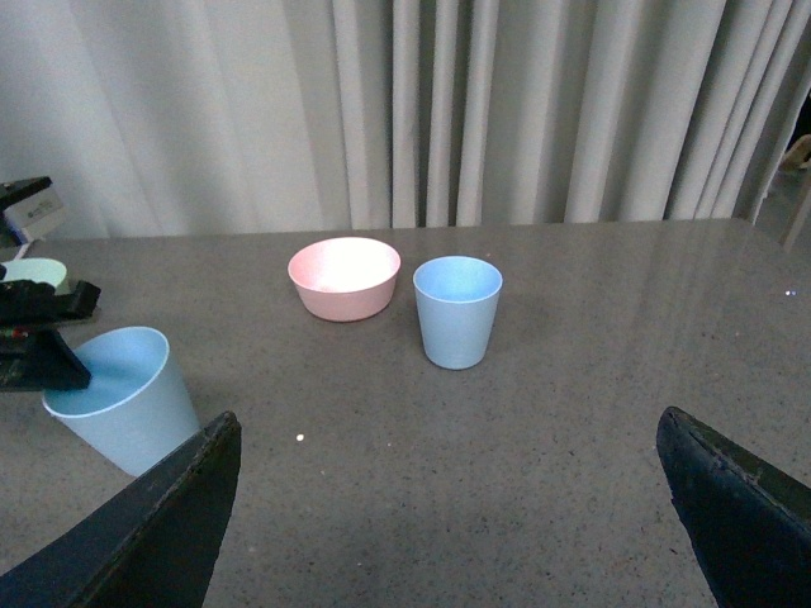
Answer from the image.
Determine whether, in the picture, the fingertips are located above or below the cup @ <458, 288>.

In the picture, the fingertips are below the cup @ <458, 288>.

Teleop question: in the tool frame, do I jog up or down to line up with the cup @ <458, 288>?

In the gripper's own frame, the vertical direction toward the cup @ <458, 288> is down.

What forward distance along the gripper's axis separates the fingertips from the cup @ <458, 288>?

Along where the gripper points, the separation between its tips and the cup @ <458, 288> is 34.1 centimeters.

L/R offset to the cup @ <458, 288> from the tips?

The off-center distance of the cup @ <458, 288> from the gripper centerline is 3.9 centimeters to the right.

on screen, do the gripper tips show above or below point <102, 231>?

In the photo, the gripper tips are below point <102, 231>.

